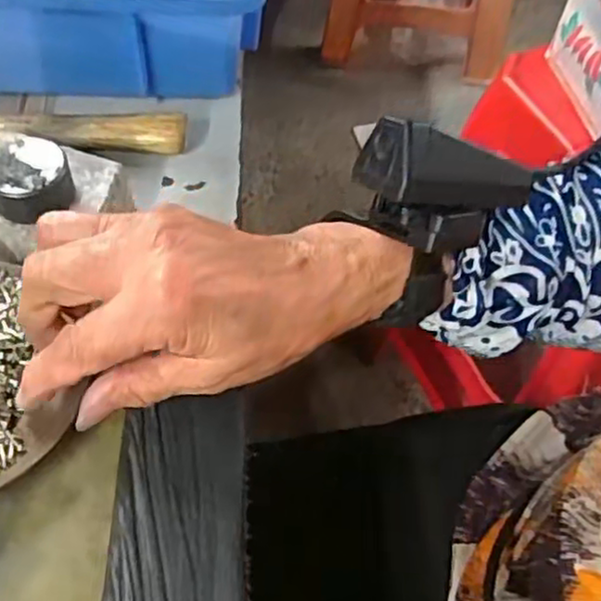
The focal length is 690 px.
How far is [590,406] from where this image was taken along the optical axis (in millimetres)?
453

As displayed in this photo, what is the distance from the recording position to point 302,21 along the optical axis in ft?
5.215

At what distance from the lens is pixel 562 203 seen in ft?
1.132

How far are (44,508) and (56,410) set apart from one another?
0.126ft

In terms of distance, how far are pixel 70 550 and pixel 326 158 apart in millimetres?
1196

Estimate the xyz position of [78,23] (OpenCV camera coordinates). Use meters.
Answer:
(-0.122, -0.151, 0.364)

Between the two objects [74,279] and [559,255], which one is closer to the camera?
[74,279]

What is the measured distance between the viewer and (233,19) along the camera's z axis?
35.8cm

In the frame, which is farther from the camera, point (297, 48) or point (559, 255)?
point (297, 48)

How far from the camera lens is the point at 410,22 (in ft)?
4.933

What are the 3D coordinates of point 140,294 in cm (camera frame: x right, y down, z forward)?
(-5.6, -0.2, 23.2)

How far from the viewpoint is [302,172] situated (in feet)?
4.447

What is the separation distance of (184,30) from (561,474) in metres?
0.311

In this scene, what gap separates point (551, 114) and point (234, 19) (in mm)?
384

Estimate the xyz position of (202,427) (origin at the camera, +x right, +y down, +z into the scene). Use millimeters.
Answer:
(-41, 52, 276)

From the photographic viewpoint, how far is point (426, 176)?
269mm

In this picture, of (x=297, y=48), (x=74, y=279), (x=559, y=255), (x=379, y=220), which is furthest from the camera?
(x=297, y=48)

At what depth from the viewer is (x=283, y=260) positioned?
26.6 centimetres

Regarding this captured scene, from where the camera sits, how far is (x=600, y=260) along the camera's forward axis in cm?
34.4

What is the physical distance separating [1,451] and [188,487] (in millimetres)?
76

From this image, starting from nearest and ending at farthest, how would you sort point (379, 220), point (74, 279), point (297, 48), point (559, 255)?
point (74, 279)
point (379, 220)
point (559, 255)
point (297, 48)

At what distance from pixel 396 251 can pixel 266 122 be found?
3.945 ft

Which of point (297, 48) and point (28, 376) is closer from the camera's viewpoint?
point (28, 376)
